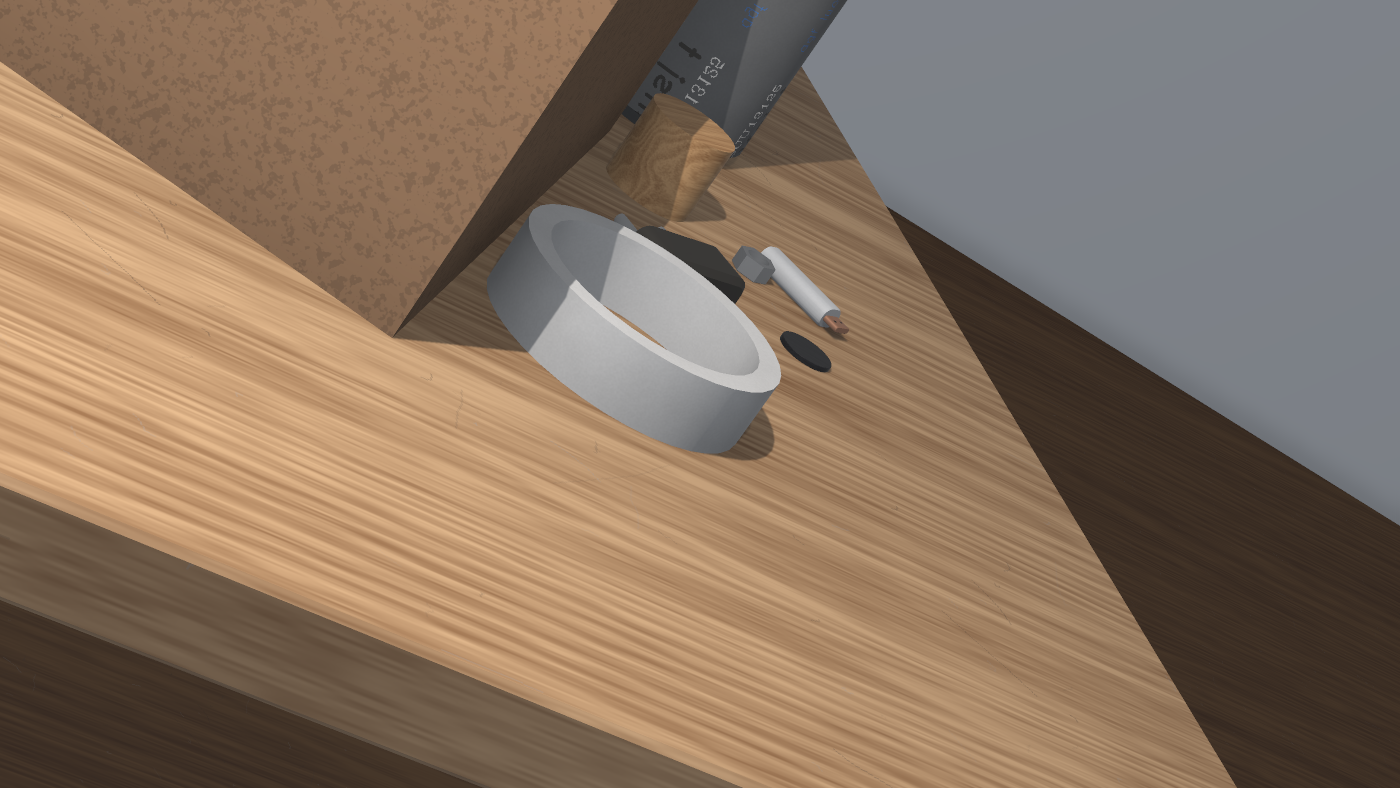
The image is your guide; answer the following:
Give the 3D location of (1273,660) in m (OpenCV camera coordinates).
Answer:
(0.626, 0.291, 3.535)

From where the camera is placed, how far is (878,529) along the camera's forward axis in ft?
3.317

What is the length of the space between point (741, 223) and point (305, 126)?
323 mm

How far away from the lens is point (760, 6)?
1.193 metres

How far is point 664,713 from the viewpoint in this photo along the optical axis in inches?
31.92

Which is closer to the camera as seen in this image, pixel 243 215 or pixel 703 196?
pixel 243 215

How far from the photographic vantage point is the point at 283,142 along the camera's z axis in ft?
2.944

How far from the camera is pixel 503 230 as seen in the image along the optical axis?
1029 millimetres

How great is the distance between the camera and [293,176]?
0.900m

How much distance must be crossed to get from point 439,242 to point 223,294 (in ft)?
0.217

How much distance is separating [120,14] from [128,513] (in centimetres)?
21.2

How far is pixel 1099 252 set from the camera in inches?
164.40

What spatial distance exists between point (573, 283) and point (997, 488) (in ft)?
0.721

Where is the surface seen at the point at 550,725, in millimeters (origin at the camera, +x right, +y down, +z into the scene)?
(-36, 80, 783)

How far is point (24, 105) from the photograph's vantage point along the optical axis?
0.890m

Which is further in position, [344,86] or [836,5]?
[836,5]

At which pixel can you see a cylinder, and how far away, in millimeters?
[670,157], 1134 millimeters

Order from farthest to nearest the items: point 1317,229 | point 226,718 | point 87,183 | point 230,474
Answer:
point 1317,229 → point 226,718 → point 87,183 → point 230,474
